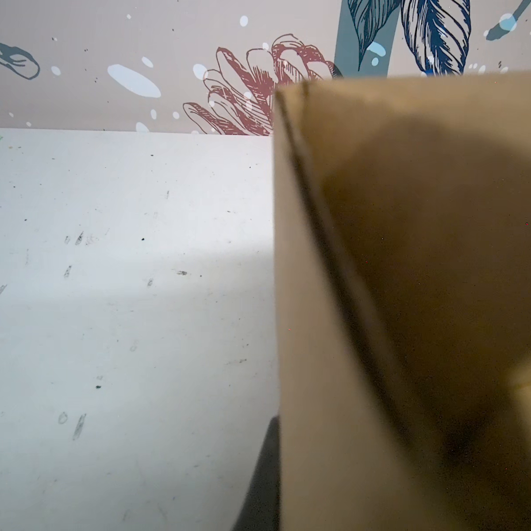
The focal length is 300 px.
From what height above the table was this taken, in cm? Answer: Around 17 centimeters
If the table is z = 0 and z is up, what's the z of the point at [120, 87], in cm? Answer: Around 4 centimeters
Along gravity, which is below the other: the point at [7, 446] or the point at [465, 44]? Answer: The point at [7, 446]
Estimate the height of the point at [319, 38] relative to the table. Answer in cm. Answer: Around 11 centimeters
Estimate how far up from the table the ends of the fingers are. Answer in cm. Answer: Around 7 centimeters
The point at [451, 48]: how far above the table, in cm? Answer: Around 11 centimeters
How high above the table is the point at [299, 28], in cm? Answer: Around 12 centimeters
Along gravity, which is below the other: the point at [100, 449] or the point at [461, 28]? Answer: The point at [100, 449]
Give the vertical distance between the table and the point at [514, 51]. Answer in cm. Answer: Around 11 centimeters
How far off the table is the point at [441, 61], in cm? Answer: Around 9 centimeters
